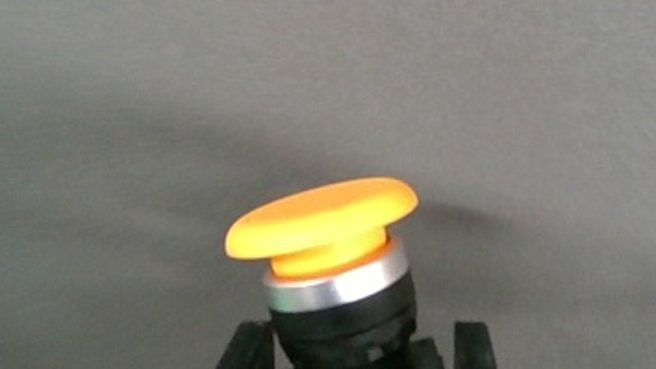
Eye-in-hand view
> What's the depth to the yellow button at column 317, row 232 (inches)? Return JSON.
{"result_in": 5.4}
